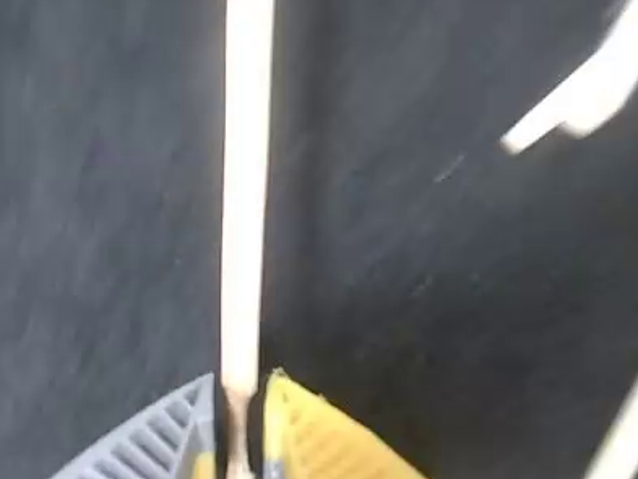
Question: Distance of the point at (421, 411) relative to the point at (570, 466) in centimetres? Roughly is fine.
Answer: 3

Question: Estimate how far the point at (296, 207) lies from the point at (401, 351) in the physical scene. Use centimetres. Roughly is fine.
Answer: 3

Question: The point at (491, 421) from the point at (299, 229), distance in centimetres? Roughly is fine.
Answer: 5

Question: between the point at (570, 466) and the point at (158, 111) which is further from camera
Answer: point at (570, 466)

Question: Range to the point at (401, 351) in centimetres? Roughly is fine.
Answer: 14

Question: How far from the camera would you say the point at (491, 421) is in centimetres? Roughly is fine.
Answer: 14

